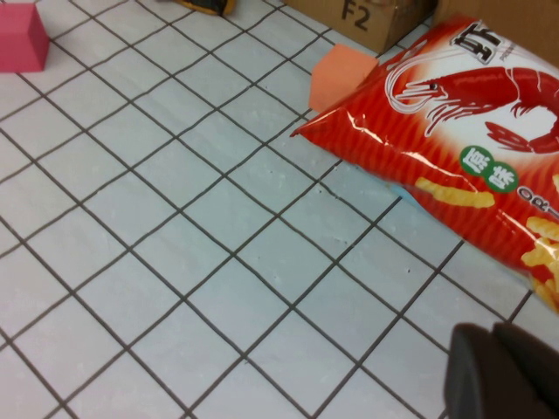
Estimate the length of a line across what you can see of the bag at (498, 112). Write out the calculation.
Actual size ≈ 11.3 cm
Opposite edges: (431, 213), (536, 57)
Apparent size = √((536 − 431)² + (213 − 57)²) = 188 px
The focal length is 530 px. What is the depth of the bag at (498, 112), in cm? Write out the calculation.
Distance from the camera = focal length × actual size / apparent size = 530 × 11.3 / 188 = 31.9 cm
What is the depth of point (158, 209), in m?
0.333
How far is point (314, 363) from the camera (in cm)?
28.8
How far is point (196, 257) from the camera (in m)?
0.317
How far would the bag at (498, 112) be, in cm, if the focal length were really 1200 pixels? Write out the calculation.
Distance from the camera = focal length × actual size / apparent size = 1200 × 11.3 / 188 = 72.1 cm
